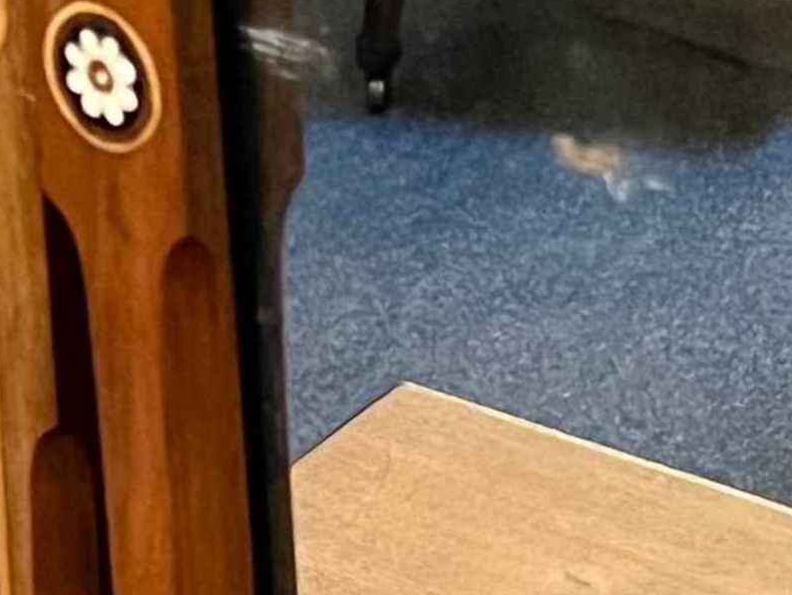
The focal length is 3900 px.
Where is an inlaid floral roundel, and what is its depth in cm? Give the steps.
Position in the image: (100, 75)
Endpoints: (69, 8), (133, 144)
Size in the image = √((133 - 69)² + (144 - 8)²) = 150 px
Physical size ≈ 3.0 cm
Distance from the camera = focal length × physical size / size in the image = 3900 × 3.0 / 150 = 78.0 cm
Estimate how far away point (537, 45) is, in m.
1.13
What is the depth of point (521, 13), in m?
1.12
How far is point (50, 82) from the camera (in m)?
0.79
